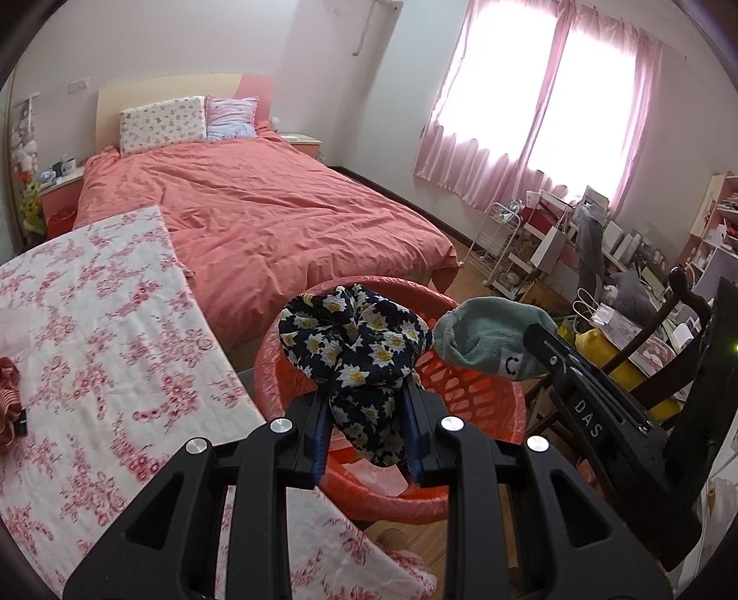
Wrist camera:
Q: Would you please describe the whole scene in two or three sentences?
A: The view is of a bedroom with a bed in coral-pink bedding at the back and a bright window with pink curtains on the right. In the foreground, black grippers hold fabric items above a red basket, beside a surface covered with a white cloth with a red floral print. Cluttered shelves and assorted belongings fill the right side of the room.
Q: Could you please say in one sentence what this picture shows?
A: Black robotic grippers hold a dark floral cloth and a grey-green fabric item over a red plastic basket in a bedroom.
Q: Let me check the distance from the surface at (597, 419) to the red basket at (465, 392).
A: About 293 mm, straight-line.
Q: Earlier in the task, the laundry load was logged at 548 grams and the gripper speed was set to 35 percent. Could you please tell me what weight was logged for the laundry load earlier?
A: 548 grams.
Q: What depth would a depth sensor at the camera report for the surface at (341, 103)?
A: Approximately 2539 mm.
